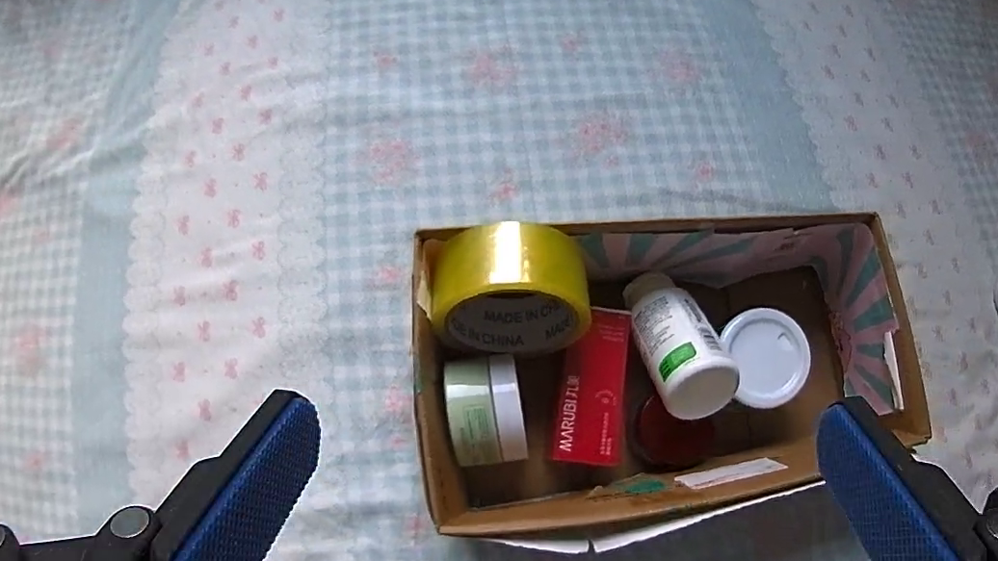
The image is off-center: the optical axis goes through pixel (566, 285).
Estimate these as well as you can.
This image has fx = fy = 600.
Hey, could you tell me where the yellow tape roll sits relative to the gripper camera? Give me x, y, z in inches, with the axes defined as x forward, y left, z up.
(12.5, 1.3, -1.2)
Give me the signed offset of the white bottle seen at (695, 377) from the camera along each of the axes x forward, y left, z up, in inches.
(13.2, -2.9, -3.3)
